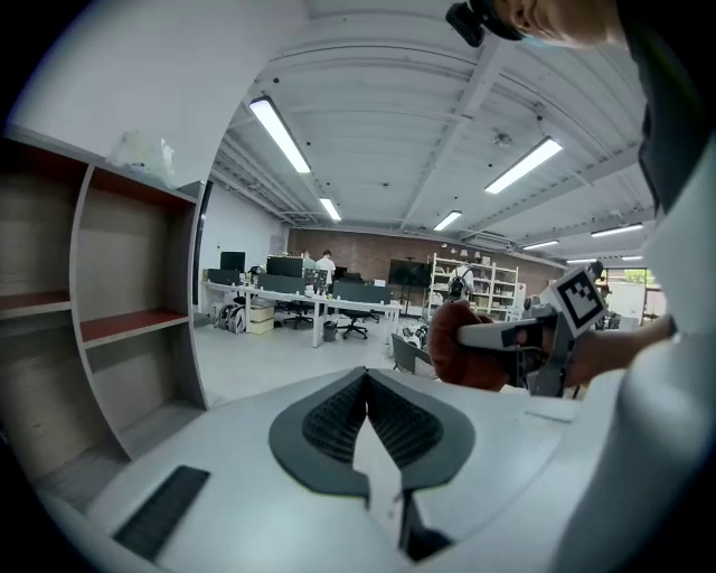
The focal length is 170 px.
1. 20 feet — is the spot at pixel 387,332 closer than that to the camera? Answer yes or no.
yes
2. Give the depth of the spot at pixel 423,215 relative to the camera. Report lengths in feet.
about 14.3 feet
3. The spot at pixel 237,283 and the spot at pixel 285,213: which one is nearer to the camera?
the spot at pixel 237,283
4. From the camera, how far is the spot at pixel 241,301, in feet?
about 9.9 feet
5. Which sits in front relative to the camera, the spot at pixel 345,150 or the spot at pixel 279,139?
the spot at pixel 279,139
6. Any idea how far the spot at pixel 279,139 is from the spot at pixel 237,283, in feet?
about 8.0 feet
